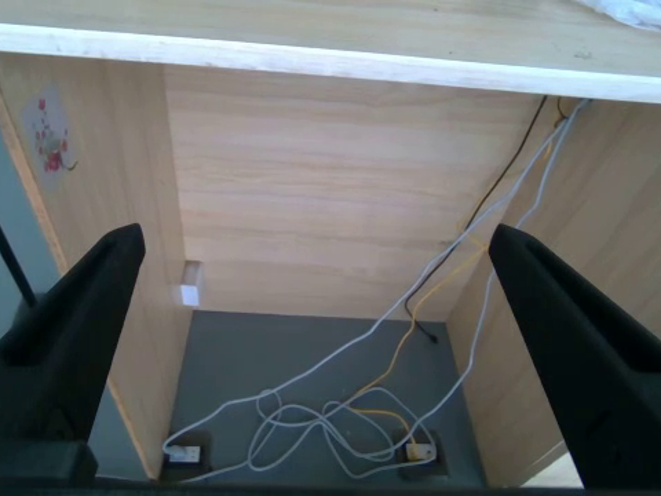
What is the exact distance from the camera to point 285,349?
1.269m

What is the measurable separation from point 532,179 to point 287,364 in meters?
0.736

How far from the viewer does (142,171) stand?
72.2 cm

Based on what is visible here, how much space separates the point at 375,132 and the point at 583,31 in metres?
0.560

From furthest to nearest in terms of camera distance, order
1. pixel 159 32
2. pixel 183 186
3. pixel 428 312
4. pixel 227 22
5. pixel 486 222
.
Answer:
pixel 428 312 → pixel 486 222 → pixel 183 186 → pixel 227 22 → pixel 159 32

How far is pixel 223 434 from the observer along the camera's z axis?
1.097m

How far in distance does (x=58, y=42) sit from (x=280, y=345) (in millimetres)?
1101

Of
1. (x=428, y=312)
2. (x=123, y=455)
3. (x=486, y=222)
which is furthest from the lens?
(x=428, y=312)

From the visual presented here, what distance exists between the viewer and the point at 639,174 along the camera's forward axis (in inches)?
30.28

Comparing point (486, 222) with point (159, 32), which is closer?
point (159, 32)

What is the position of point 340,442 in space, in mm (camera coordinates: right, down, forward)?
(24, 477, 1129)

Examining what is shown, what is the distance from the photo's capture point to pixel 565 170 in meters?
0.927

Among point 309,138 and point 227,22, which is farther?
point 309,138

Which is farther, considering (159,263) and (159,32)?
(159,263)

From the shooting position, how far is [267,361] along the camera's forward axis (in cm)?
123.9

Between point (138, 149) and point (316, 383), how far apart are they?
772mm

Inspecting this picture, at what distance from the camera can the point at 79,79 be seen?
1.525 ft

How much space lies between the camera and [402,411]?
1.204 meters

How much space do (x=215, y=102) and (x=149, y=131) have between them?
0.167 m

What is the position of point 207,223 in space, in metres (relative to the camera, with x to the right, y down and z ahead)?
(-0.290, -0.052, 1.083)

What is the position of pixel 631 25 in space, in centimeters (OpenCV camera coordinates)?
(25.1, -18.7, 42.5)

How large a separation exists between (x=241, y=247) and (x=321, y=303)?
31.0 cm

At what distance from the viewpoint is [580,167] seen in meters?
0.890
